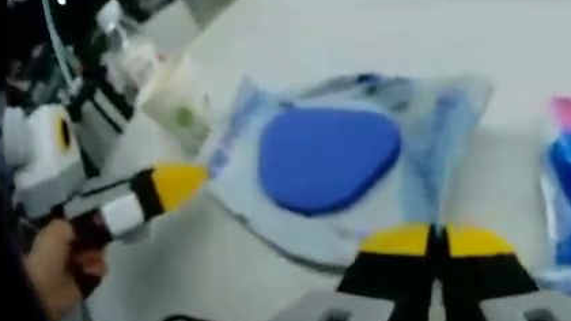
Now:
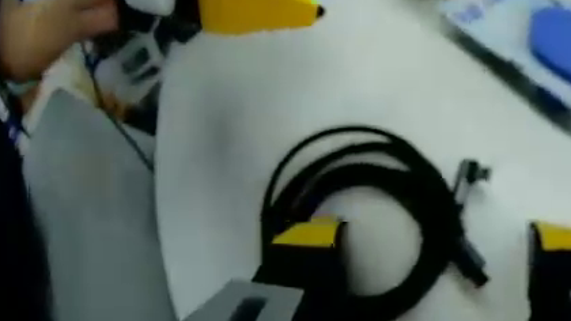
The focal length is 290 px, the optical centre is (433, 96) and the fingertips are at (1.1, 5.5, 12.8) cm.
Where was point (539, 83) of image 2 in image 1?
[262, 231]
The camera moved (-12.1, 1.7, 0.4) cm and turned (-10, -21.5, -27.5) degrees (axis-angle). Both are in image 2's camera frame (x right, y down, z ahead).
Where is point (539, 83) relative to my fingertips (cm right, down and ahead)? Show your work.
Same point in image 1: (262, 231)
Lens distortion: too large to triangulate
Estimated depth ~ 16.2 cm
Right of the camera ~ 6.2 cm
Down from the camera ~ -0.8 cm
From the fingertips = (right, down, depth) - fingertips = (6.2, -0.8, 16.2) - (1.1, 5.5, 12.8) = (5.1, -6.3, 3.4) cm
Would closing now pinch that exact spot? no
